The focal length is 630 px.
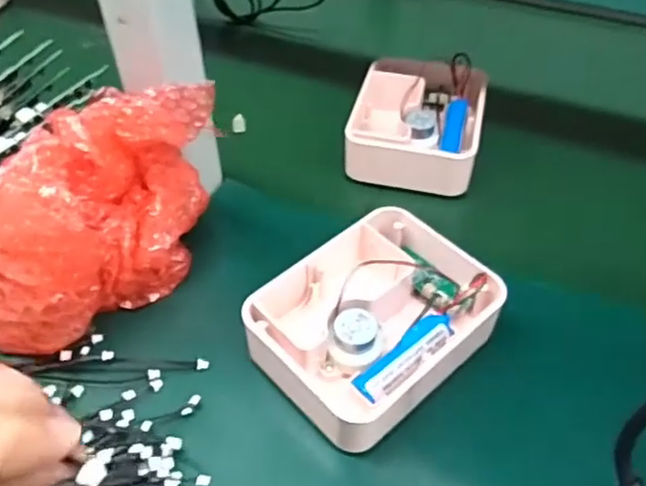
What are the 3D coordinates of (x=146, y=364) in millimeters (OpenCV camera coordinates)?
(-105, 72, 375)

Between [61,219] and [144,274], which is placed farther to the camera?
[144,274]

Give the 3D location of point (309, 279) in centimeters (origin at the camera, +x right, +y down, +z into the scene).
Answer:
(-0.8, 2.3, 38.4)

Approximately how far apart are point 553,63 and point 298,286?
1.692 ft

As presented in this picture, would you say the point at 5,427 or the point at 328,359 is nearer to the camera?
the point at 5,427

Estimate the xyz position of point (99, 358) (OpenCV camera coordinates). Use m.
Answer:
(-0.134, 0.069, 0.377)

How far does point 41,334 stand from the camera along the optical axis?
36.0cm

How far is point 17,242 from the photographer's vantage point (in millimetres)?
330

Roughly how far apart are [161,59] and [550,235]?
275 millimetres

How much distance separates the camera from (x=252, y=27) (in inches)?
27.13

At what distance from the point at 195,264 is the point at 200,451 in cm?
13.1

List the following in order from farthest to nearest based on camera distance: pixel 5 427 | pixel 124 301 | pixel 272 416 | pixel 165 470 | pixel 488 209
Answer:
pixel 488 209, pixel 124 301, pixel 272 416, pixel 165 470, pixel 5 427

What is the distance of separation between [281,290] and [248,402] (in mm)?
66

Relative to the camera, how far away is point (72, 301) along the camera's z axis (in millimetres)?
351

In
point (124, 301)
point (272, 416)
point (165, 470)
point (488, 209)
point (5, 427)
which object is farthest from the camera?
point (488, 209)

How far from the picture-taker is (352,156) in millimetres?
487

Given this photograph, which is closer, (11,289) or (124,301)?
(11,289)

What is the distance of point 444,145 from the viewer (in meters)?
0.490

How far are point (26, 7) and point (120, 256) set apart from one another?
20.50 inches

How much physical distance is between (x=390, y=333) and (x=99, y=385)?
0.562 feet

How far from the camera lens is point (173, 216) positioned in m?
0.390

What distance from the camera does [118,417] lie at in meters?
0.349

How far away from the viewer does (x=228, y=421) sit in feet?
1.152
